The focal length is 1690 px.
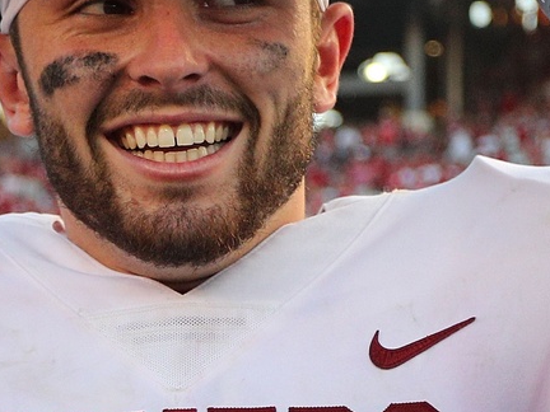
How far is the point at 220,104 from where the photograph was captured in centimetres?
198

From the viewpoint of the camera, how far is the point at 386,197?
2164 mm

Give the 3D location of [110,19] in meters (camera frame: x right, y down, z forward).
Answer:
(-0.20, -0.22, 2.03)

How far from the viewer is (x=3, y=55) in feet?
7.36

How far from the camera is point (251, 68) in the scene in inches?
79.1

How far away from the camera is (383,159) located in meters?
22.4

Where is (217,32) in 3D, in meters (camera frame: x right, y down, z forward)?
(-0.07, -0.21, 2.01)

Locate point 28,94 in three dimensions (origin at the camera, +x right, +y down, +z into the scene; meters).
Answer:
(-0.31, -0.14, 2.15)

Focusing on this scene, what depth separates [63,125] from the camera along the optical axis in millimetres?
2040

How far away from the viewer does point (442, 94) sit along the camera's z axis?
26032mm

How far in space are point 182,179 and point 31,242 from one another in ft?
0.80

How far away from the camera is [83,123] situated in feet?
6.64

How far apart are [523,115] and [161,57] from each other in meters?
22.5

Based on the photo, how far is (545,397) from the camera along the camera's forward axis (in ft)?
6.24
